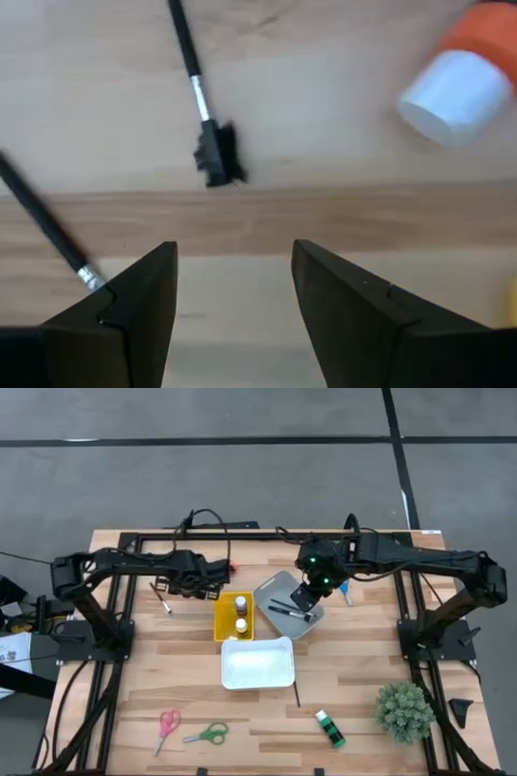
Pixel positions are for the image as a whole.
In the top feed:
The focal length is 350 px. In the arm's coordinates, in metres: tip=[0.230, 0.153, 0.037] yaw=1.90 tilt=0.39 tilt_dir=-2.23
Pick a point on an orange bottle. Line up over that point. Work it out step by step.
Orange bottle: pixel (470, 66)
Going straight down, the gripper lands at: (256, 236)
Error right in the picture ≈ 0.073 m
Error up in the picture ≈ 0.061 m
Picture right, in the arm's axes = (cos(yaw), sin(yaw)) = (cos(1.90), sin(1.90)) = (-0.323, 0.946)
Picture up, in the arm's axes = (-sin(yaw), cos(yaw)) = (-0.946, -0.323)
Move = error right × picture right + error up × picture up = 0.073 × (-0.323, 0.946) + 0.061 × (-0.946, -0.323) = (-0.081, 0.049) m
Target = tip + move = (0.230, 0.153) + (-0.081, 0.049) = (0.149, 0.202) m
Length of the move = √((-0.081)² + 0.049²) = 0.095 m
Lined up to begin with (within 0.02 m)? 0.095 ≥ 0.02, so no
